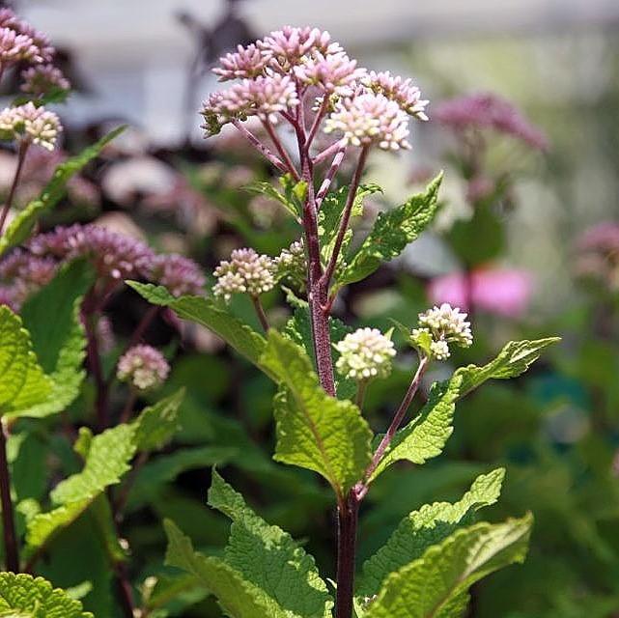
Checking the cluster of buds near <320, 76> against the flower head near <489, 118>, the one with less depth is the cluster of buds.
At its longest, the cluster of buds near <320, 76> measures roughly 7.0 cm.
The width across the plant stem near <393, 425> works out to 0.3 cm.
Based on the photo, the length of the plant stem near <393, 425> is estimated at 5.2 cm.
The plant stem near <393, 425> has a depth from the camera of 56.4 cm.
